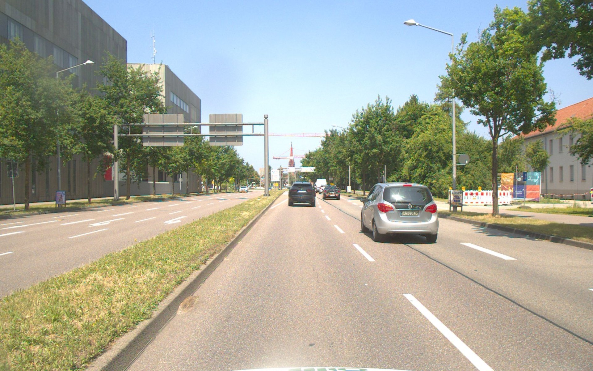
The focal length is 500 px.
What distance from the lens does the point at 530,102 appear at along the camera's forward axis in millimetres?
20749

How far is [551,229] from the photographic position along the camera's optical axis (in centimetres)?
1581

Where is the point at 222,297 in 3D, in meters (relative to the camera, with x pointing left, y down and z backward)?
(1.06, 1.48, -6.74)

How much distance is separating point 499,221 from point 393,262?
1080cm

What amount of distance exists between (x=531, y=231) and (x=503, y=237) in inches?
63.2

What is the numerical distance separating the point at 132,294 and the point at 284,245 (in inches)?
266

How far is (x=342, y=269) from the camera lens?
902 centimetres

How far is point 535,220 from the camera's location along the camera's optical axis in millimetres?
19702

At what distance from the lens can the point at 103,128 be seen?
4230cm

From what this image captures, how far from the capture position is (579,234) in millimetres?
14442

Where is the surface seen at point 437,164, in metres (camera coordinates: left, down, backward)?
(-16.89, -2.06, -61.80)

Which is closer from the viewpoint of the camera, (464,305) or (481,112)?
(464,305)

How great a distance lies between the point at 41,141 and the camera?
3088cm

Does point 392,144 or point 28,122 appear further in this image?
point 392,144

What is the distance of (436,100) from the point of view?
78.9m

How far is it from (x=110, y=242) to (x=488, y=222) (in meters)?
14.0

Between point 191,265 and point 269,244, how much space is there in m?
4.69

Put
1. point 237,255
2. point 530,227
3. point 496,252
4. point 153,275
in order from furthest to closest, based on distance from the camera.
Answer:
1. point 530,227
2. point 496,252
3. point 237,255
4. point 153,275

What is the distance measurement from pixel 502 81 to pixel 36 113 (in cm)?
2603

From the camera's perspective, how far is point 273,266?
30.3ft

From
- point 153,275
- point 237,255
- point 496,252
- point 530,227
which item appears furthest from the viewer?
point 530,227

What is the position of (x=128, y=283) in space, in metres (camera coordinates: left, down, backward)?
(2.19, 1.22, -6.32)
